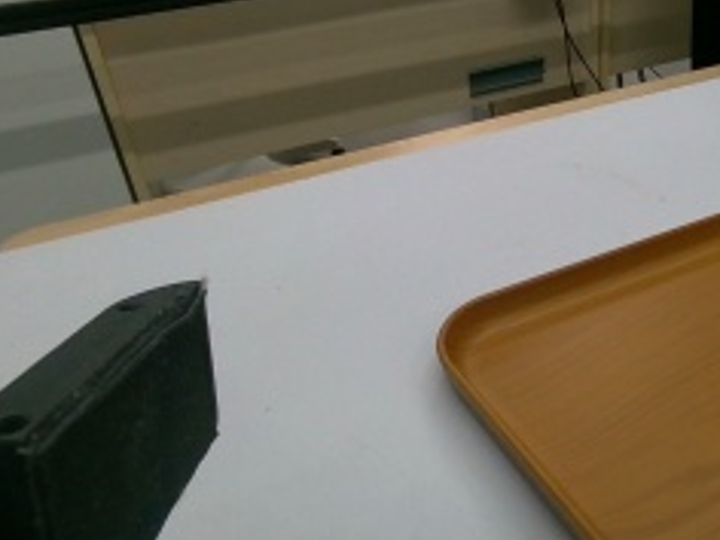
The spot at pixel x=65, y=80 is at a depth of 1268 mm.
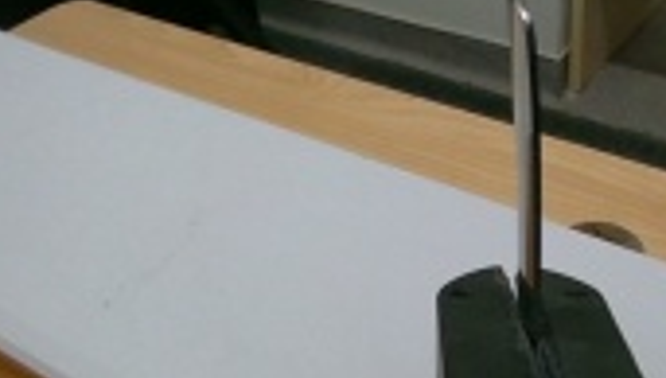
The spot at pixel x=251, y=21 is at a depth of 1708 mm.
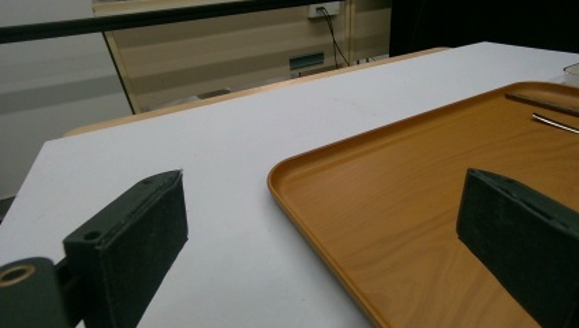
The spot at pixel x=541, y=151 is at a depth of 250 mm.
